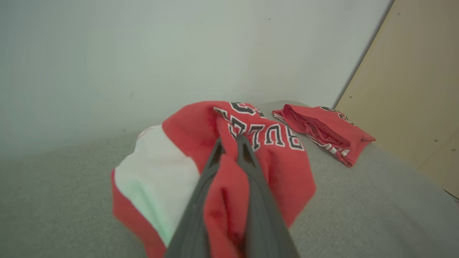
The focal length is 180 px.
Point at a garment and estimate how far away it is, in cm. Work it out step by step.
Location: (319, 122)
Endpoints: (293, 105), (361, 151)
Apparent size = sqrt((361 - 293)^2 + (151 - 105)^2) = 82 px
Real size ≈ 17.1 cm
Distance = focal length * real size / apparent size = 180 * 17.1 / 82 = 37.5 cm
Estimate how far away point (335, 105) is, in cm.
119.1
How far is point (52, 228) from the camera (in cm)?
13.8
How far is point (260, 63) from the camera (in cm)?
57.2
